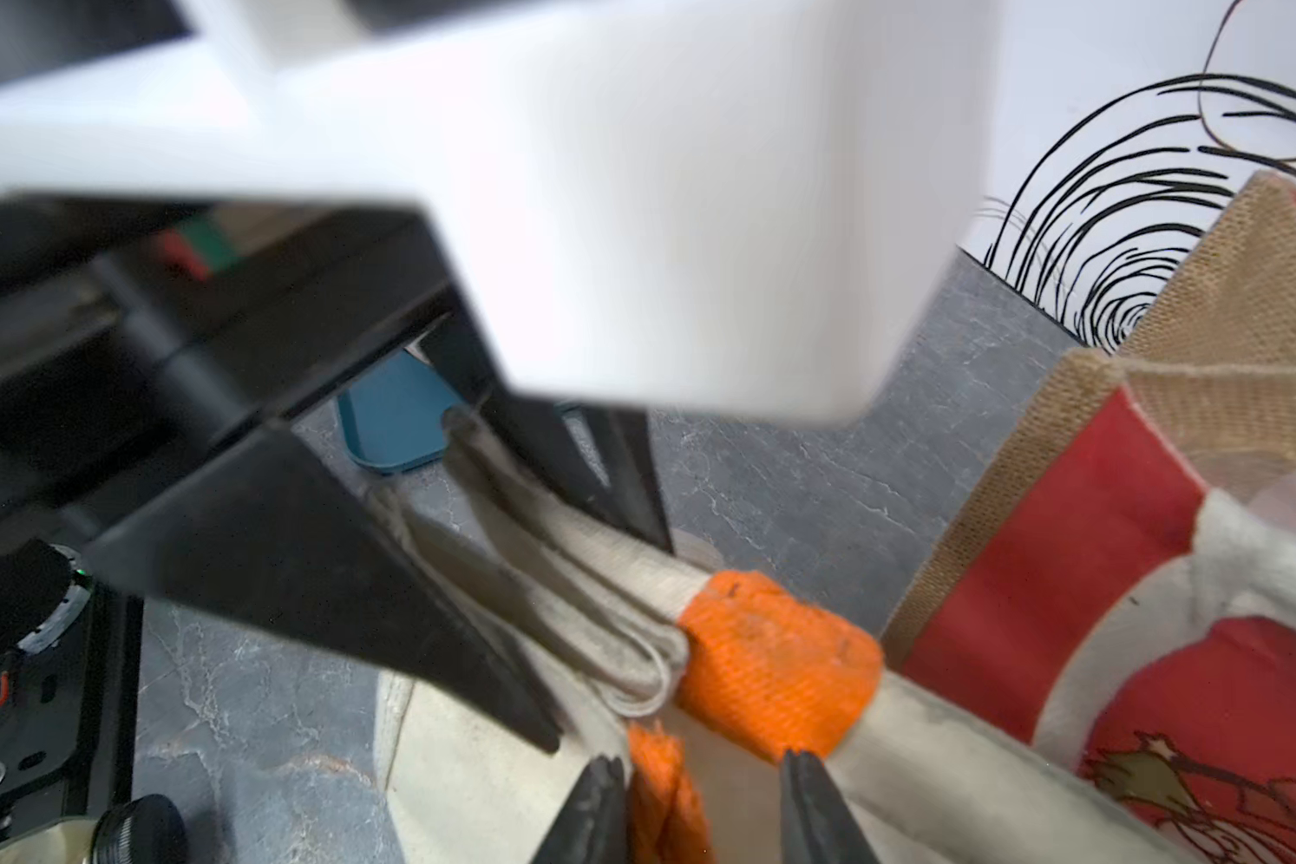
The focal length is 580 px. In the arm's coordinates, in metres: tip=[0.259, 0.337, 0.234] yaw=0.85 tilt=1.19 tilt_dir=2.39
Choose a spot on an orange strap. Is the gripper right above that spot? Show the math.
Orange strap: pixel (661, 821)
Spot straight below the gripper: (708, 780)
Offset right in the image: about -0.008 m
Offset up in the image: about -0.007 m
Image right, in the arm's axes = (cos(yaw), sin(yaw)) = (cos(0.85), sin(0.85)) = (0.660, 0.751)
Image up, in the arm's axes = (-sin(yaw), cos(yaw)) = (-0.751, 0.660)
Move = offset right * image right + offset up * image up = -0.008 * (0.660, 0.751) + (-0.007) * (-0.751, 0.660) = (0.000, -0.011) m
New position = tip + move = (0.259, 0.337) + (0.000, -0.011) = (0.259, 0.326) m
Length of the move = sqrt(0.000^2 + (-0.011)^2) = 0.011 m
Lined up (within 0.02 m)? 0.011 < 0.02, so yes
